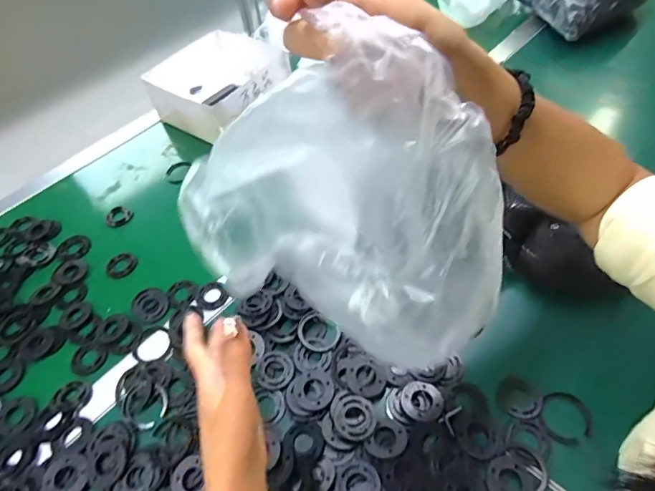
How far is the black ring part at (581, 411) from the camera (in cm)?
43.9
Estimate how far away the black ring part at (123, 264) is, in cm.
62.8
